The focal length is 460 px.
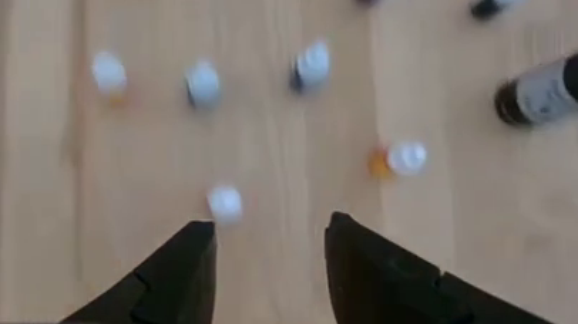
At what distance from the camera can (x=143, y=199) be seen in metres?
0.263

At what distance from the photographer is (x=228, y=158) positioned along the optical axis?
0.913 ft

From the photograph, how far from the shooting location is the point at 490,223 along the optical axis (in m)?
0.310

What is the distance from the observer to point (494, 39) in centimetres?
33.2

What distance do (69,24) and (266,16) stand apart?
12.6cm

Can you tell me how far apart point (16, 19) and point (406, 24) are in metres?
0.253

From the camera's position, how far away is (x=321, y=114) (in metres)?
0.296

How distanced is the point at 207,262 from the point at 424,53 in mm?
275

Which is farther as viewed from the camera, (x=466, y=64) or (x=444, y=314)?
(x=466, y=64)

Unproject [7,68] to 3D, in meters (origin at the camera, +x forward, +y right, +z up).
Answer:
(0.258, -0.172, 0.057)

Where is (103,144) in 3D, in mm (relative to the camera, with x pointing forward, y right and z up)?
(264, -112, 11)

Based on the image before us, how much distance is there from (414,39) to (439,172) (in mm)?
90

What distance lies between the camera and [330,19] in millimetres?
308

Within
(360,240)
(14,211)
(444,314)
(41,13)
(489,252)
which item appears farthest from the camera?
(489,252)

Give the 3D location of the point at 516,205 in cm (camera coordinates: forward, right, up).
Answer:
(31.6, 14.3, -2.8)

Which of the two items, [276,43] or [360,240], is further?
[276,43]

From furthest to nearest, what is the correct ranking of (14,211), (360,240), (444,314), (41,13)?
(41,13) → (14,211) → (360,240) → (444,314)

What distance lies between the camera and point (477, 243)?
0.305 metres

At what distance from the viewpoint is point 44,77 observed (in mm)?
262

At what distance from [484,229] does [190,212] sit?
0.607ft

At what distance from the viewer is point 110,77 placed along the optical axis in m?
0.246

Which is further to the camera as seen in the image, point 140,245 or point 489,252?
point 489,252

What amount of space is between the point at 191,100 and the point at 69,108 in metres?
0.075
